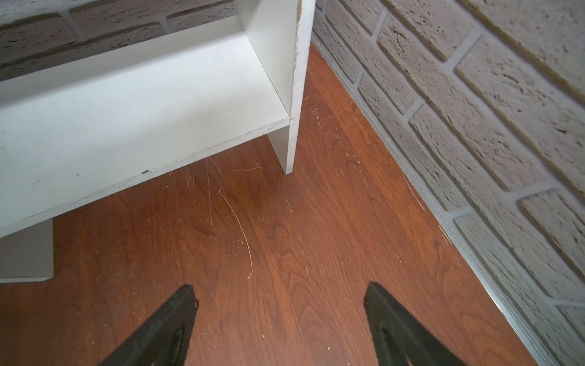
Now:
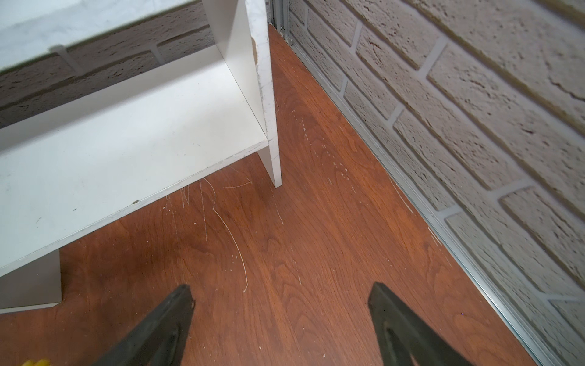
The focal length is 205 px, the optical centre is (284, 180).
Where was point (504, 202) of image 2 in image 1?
[522, 204]
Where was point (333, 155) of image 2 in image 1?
[346, 146]
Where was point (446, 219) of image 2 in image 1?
[455, 219]
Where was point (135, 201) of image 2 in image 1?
[145, 171]
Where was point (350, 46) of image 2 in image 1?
[371, 34]
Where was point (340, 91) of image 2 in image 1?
[354, 83]
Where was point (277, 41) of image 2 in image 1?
hidden
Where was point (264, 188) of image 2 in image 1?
[274, 174]
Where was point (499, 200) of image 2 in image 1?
[517, 202]
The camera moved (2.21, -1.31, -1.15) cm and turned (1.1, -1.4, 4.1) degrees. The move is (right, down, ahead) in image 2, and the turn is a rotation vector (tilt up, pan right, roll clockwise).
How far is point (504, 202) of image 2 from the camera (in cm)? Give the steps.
In image 1: (522, 204)
Lens distortion: small
Corrected for the turn = (522, 204) rotated by (-1.1, 1.4, -4.1) degrees = (536, 191)
Disparity in x = 536 - 504 = 32 px
Pixels from centre = 536 - 284 = 252 px
Depth = (focal length * move right - pixels from centre * move ahead) / disparity = (205 * 2.21 - 252 * (-1.15)) / 32 = (453.05 - (-289.8)) / 32 = 742.85 / 32 = 23.2 cm
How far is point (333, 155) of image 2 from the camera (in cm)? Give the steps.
In image 1: (346, 146)
Lens distortion: small
Corrected for the turn = (346, 146) rotated by (-1.1, 1.4, -4.1) degrees = (349, 145)
Disparity in x = 349 - 333 = 16 px
Pixels from centre = 349 - 284 = 65 px
Depth = (focal length * move right - pixels from centre * move ahead) / disparity = (205 * 2.21 - 65 * (-1.15)) / 16 = (453.05 - (-74.75)) / 16 = 527.8 / 16 = 33.0 cm
